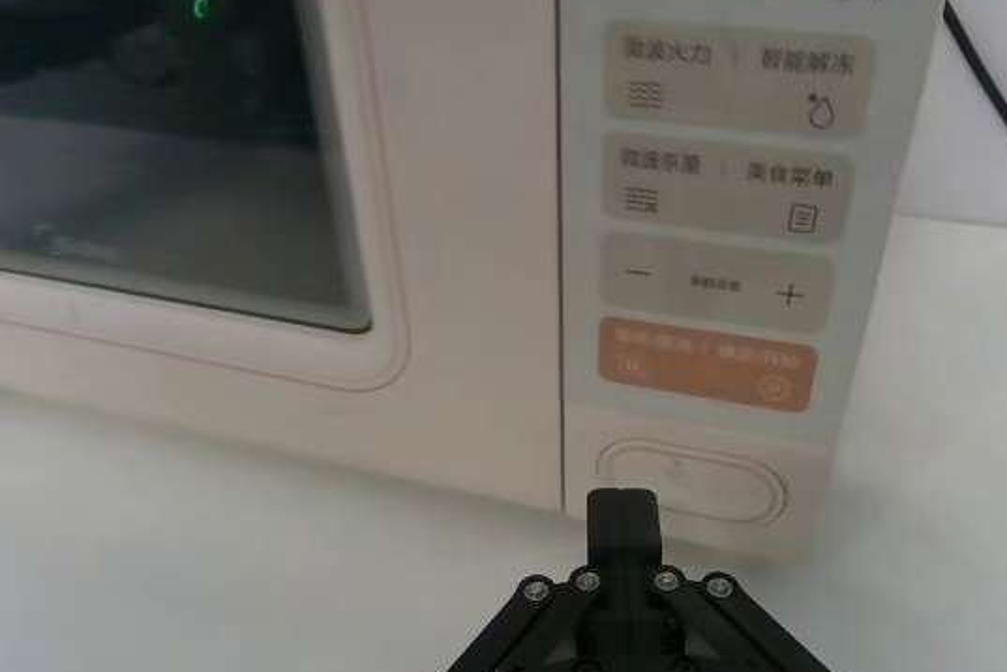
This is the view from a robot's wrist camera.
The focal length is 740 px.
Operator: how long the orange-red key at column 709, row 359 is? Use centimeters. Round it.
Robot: Looks like 6 cm.
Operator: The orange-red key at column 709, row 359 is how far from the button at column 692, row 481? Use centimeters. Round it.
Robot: Around 5 cm.
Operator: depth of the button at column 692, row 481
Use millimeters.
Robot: Somewhere near 231 mm.
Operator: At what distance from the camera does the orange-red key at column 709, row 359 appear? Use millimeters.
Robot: I'd say 205 mm.
